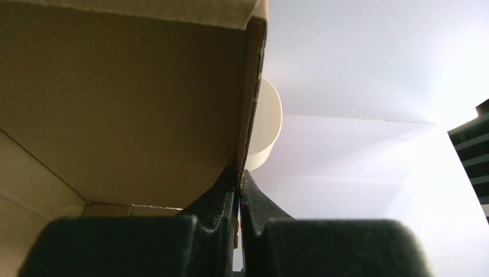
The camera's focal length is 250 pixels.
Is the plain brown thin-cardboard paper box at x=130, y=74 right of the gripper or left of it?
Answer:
left
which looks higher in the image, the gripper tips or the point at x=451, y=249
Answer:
the gripper tips
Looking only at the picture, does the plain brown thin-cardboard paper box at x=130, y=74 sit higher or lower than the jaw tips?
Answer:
higher
